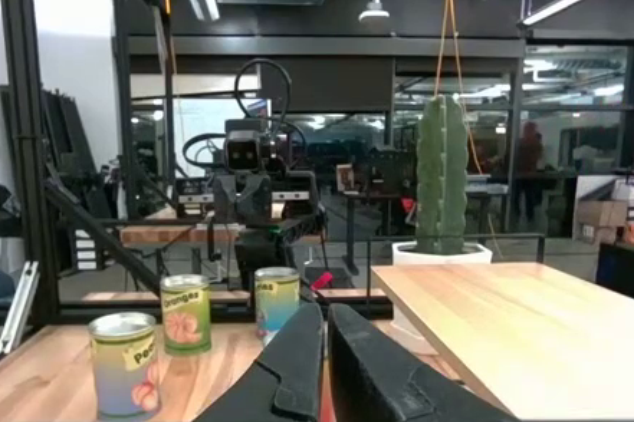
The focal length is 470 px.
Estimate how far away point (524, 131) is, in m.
4.704
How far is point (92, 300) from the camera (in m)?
0.866
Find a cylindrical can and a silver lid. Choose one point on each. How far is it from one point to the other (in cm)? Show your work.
Cylindrical can: pixel (184, 289), depth ≈ 62.8 cm
Silver lid: pixel (117, 325), depth ≈ 47.6 cm
Gap in the image plane ≈ 4.3 cm
Depth gap = 62.8 - 47.6 = 15.2 cm
Straight-line distance = √(gap in the image plane² + depth gap²) = √(4.3² + 15.2²) = 15.8 cm
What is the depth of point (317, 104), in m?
4.438
